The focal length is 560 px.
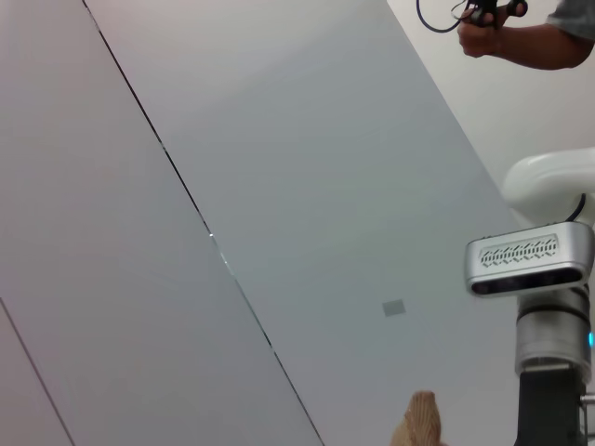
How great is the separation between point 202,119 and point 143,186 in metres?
0.156

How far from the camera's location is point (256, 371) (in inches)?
33.96

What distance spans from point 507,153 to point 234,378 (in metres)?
1.646

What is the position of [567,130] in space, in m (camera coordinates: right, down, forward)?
(0.975, -0.338, 2.022)

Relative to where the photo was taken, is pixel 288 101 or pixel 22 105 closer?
pixel 22 105

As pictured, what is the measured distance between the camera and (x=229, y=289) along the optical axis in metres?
0.912

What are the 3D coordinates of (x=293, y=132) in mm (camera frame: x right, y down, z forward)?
(3, -146, 880)

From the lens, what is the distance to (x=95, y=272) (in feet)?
2.221

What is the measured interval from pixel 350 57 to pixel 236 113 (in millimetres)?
201

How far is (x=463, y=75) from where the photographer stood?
2.140 metres

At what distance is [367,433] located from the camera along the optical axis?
86.8 centimetres

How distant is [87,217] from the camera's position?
716 millimetres

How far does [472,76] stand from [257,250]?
1.537m

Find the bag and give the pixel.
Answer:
(421, 420)

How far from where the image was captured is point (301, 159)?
2.878 ft

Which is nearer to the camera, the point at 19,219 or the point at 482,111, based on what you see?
the point at 19,219

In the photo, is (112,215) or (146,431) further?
(112,215)

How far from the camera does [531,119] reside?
205.8 cm
